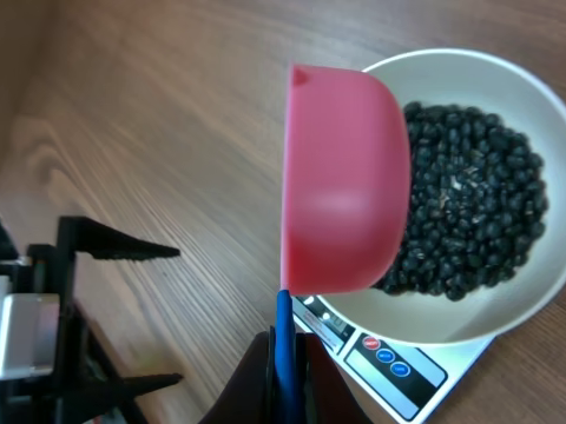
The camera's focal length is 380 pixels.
distance from camera to the spot at pixel (524, 304)? -> 19.0 centimetres.
camera to the spot at pixel (330, 165) distance pls -> 10.4 centimetres.
Could you check which is nearer to the camera, the spot at pixel (86, 127) or the spot at pixel (217, 165)? -> The spot at pixel (217, 165).
distance from camera to the spot at pixel (58, 156)? -> 64.8 centimetres.
Does the spot at pixel (235, 67) lie beyond 20 centimetres of the camera? -> Yep.
Find the distance between the spot at pixel (394, 219) and the camera. -> 10.9 centimetres.
Roughly how far is the spot at pixel (394, 219) from the spot at pixel (217, 165) in the actual scene? -> 35.2 centimetres.
